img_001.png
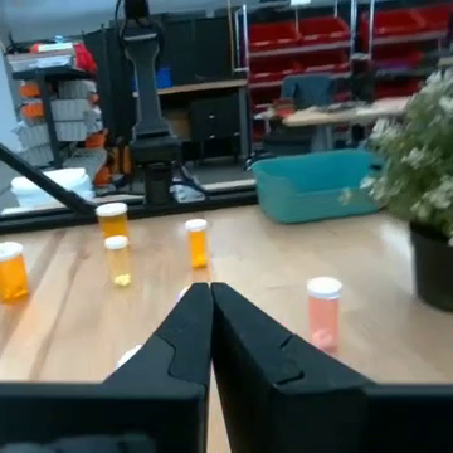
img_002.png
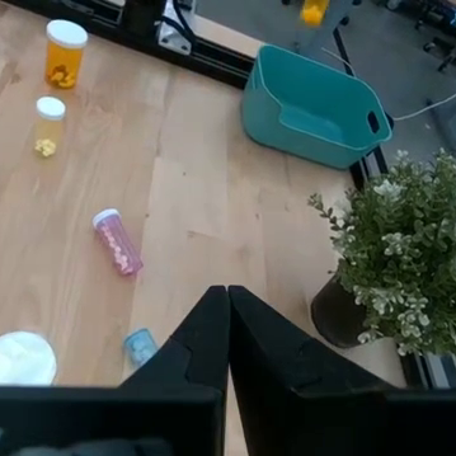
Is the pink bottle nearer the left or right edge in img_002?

left

